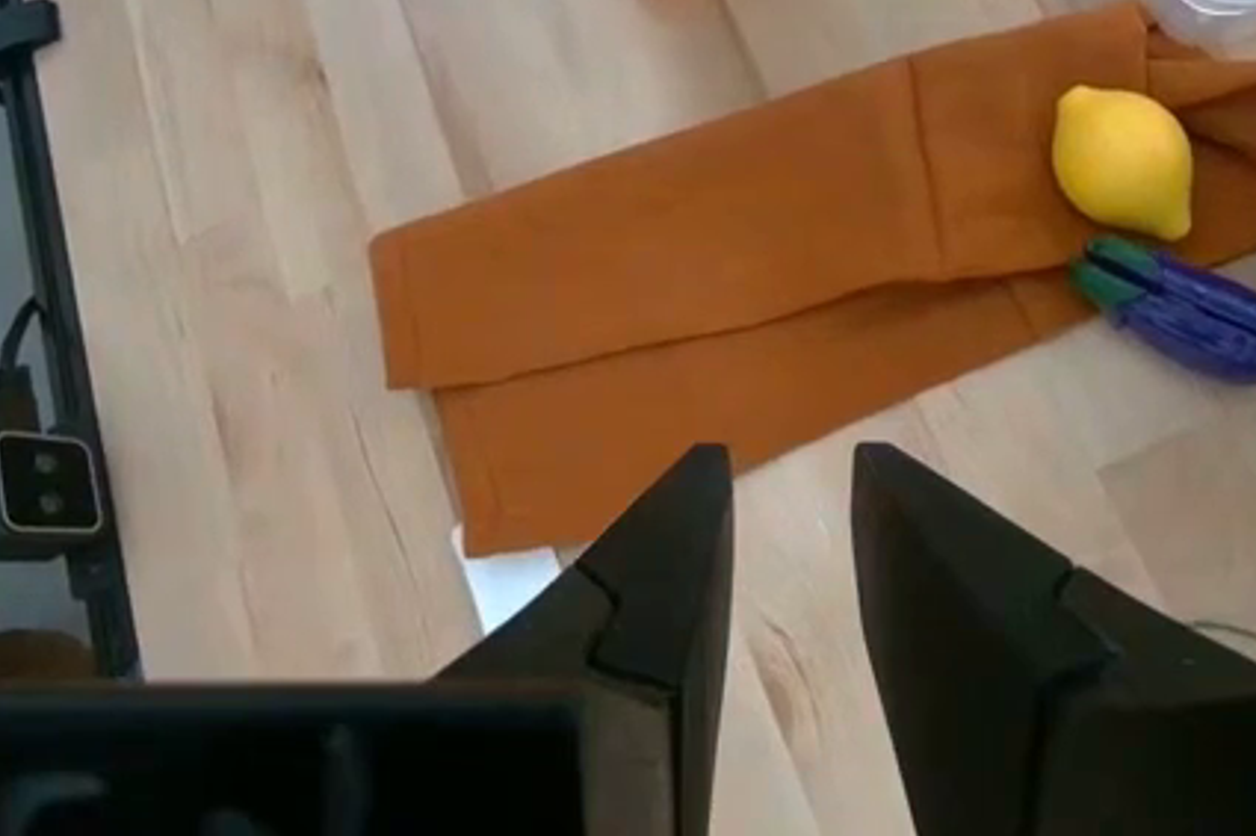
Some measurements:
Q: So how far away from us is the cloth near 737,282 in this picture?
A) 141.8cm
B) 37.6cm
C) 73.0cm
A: B
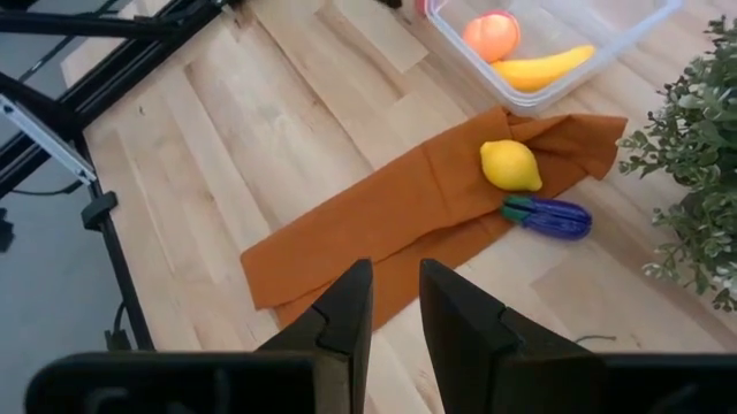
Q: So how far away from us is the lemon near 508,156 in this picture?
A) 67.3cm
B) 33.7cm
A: B
